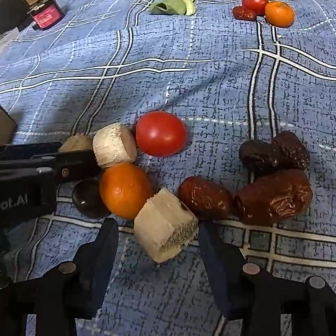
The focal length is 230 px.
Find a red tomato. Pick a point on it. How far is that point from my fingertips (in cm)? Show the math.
Where the fingertips would meet: at (158, 227), depth ≈ 12.9 cm
Red tomato: at (160, 132), depth ≈ 13.9 cm
Forward = object depth - fingertip depth = 13.9 - 12.9 = 1.0 cm
Right of the fingertips ≈ 0.1 cm
Down from the fingertips ≈ -5.6 cm
Distance = √(forward² + right² + down²) = √(1.0² + 0.1² + (-5.6)²) = 5.7 cm
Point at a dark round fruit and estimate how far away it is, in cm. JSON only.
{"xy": [87, 197], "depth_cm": 13.5}
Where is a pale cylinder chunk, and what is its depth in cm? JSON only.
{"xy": [163, 230], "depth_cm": 10.4}
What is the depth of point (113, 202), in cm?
12.2
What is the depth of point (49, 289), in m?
0.061
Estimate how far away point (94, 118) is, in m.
0.190
